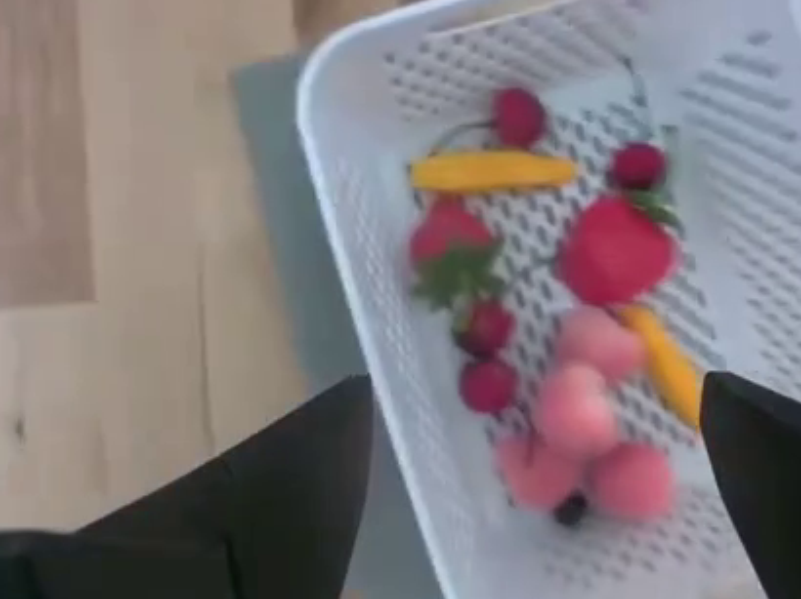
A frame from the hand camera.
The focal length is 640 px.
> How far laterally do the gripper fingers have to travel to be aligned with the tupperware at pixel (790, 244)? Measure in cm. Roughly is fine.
right 10 cm
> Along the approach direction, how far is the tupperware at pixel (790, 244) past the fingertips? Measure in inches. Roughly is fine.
4 in
